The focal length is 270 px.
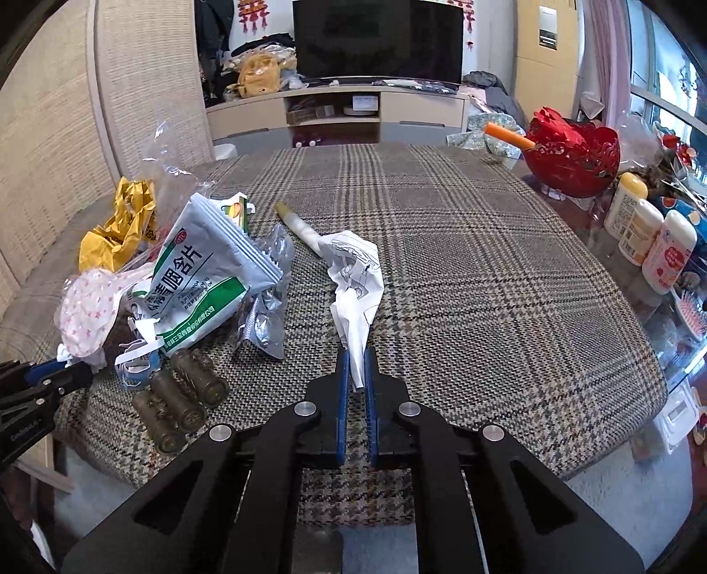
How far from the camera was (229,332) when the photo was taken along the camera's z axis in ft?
0.550

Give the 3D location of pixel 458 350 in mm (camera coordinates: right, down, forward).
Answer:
(64, 37, 155)

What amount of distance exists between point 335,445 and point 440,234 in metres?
0.218

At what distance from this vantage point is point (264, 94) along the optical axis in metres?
1.131

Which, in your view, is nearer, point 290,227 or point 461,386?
point 461,386

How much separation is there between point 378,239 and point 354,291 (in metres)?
0.097

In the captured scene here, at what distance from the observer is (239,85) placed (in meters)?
1.101

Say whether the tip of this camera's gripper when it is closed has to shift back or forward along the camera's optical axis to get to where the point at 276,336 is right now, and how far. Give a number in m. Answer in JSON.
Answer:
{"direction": "forward", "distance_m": 0.023}

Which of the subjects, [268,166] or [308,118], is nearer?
[268,166]

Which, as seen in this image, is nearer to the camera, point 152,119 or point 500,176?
point 500,176

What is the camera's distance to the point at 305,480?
105mm

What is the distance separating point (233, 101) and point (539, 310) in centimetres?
162.5

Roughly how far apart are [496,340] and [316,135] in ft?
5.234

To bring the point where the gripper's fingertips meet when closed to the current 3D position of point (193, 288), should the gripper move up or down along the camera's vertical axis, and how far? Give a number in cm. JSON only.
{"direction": "up", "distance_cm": 3.7}

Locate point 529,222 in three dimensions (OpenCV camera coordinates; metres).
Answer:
(0.205, -0.079, 0.262)

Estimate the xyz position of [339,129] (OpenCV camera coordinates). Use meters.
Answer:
(-0.083, -0.947, 1.396)

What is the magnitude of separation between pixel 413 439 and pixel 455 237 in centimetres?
21.0

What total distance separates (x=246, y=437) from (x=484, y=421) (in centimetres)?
11.8

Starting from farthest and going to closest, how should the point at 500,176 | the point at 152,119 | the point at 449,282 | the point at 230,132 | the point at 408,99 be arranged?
1. the point at 230,132
2. the point at 408,99
3. the point at 152,119
4. the point at 500,176
5. the point at 449,282

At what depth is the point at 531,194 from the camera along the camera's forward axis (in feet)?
1.024

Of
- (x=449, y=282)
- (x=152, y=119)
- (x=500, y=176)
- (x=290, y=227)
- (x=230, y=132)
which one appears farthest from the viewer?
(x=230, y=132)

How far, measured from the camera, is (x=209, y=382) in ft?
0.416

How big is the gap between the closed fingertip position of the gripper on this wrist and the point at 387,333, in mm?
41

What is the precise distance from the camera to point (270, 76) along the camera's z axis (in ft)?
3.602

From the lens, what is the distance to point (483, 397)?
0.131m

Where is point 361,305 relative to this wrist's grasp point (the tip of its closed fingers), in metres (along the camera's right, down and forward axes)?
(0.003, -0.028, 0.016)

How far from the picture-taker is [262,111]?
3.874 ft
